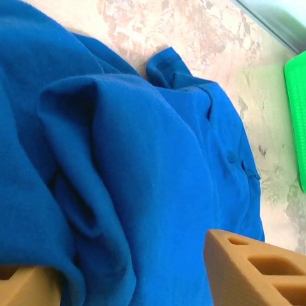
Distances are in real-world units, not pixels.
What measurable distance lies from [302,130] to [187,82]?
392 millimetres

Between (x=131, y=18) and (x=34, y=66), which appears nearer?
(x=34, y=66)

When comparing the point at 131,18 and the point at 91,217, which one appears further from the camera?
the point at 131,18

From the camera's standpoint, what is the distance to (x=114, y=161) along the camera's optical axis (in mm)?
93

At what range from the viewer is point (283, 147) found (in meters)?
0.530

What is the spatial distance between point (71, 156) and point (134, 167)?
2.4 centimetres

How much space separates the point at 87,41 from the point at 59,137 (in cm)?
15.9

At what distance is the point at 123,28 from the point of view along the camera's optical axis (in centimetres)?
26.5

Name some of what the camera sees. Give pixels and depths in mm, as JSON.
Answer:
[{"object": "t-shirt", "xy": [121, 159], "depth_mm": 94}]

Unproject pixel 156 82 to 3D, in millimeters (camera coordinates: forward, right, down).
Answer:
(276, 4, -78)

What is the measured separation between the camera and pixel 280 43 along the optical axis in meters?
0.604

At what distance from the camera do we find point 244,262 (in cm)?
6.9

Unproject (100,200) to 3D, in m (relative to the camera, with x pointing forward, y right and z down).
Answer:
(0.086, -0.019, 0.017)

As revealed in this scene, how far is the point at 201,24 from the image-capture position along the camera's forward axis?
378 mm

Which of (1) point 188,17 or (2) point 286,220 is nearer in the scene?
(1) point 188,17

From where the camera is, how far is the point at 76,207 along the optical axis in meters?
0.087

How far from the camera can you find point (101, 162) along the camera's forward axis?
9.4 cm

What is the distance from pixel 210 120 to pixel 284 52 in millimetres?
494
